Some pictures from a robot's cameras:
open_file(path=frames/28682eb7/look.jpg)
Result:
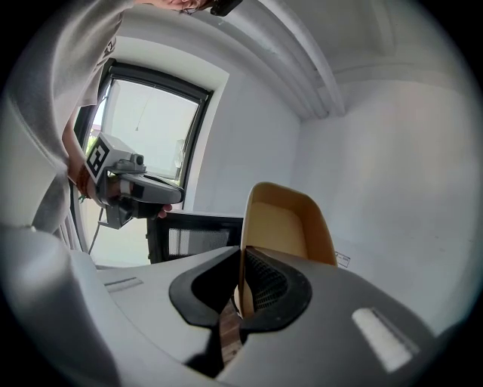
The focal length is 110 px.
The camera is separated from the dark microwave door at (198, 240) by 372 mm.
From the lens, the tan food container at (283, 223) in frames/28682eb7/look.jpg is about 161 mm away.
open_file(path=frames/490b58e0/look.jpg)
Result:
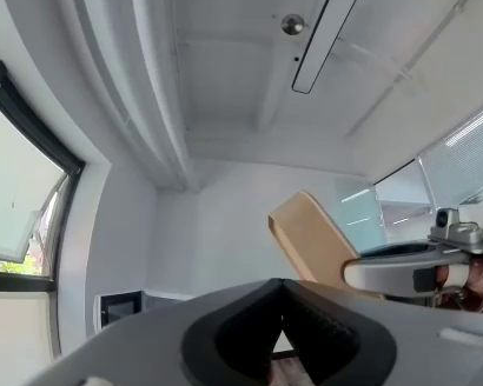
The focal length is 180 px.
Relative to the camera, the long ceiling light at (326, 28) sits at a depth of 1030 mm.
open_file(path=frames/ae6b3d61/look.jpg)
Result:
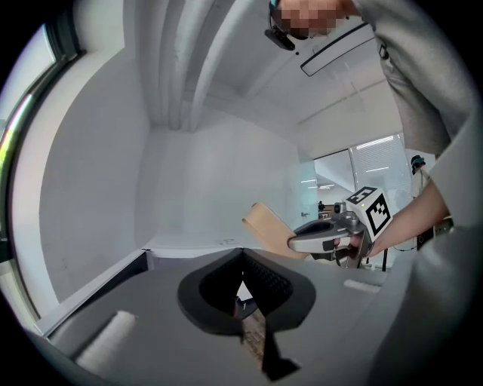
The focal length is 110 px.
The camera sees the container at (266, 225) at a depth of 197 mm.
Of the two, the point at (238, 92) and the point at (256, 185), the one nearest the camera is the point at (256, 185).
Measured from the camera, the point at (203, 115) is 1382 mm away.
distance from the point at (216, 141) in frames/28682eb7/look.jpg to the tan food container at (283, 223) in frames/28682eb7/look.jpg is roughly 639 mm
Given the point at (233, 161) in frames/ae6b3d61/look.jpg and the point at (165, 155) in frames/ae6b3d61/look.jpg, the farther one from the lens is the point at (233, 161) in frames/ae6b3d61/look.jpg.
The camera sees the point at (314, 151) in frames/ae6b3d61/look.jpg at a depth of 2417 mm.
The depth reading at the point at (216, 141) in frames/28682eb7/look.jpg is 649 mm.
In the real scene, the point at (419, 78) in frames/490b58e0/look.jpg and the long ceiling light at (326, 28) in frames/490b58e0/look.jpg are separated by 1701 mm, point to point.
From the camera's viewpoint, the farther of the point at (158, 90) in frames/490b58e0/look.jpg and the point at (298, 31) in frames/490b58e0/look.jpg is the point at (298, 31) in frames/490b58e0/look.jpg.
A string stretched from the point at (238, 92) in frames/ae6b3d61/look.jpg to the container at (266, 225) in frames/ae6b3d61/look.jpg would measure 2686 mm.
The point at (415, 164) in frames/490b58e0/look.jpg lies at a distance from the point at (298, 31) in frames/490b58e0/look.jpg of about 2203 mm.
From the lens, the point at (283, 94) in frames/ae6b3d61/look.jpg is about 1951 mm away.
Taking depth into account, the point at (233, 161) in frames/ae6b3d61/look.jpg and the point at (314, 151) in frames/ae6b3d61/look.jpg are 2214 mm apart.
